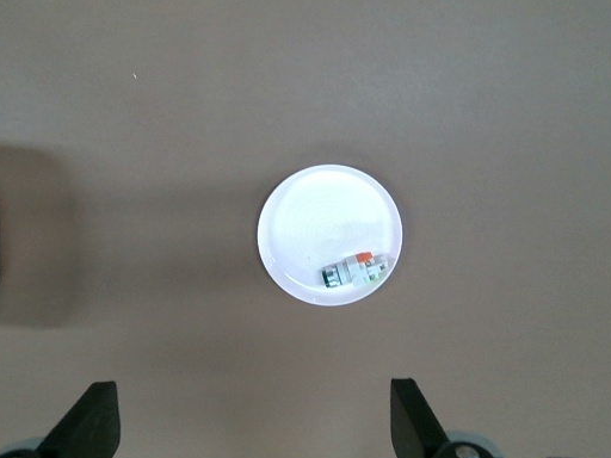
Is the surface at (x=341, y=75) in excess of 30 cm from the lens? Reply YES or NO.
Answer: YES.
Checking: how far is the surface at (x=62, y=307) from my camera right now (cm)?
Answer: 63.6 cm.
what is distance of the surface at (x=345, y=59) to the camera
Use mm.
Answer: 566 mm.
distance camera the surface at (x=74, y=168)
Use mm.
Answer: 596 mm.
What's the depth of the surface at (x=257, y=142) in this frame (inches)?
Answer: 23.1 in.
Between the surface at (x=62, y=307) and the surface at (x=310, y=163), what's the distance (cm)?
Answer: 40.1 cm.
